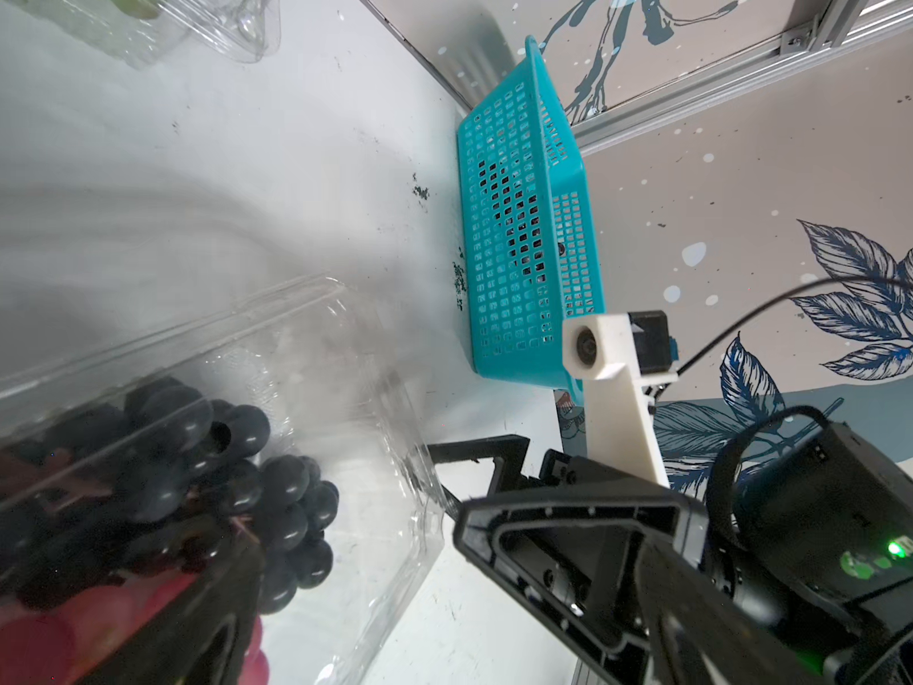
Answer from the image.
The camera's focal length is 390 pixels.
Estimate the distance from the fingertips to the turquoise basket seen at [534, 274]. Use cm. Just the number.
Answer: 28.5
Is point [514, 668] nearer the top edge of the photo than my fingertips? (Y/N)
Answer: N
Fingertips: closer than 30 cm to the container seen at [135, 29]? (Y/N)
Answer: Y
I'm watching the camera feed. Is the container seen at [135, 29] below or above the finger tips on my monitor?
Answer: above
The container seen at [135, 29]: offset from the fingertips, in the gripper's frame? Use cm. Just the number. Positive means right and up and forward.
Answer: [-13.3, 12.3, 14.0]
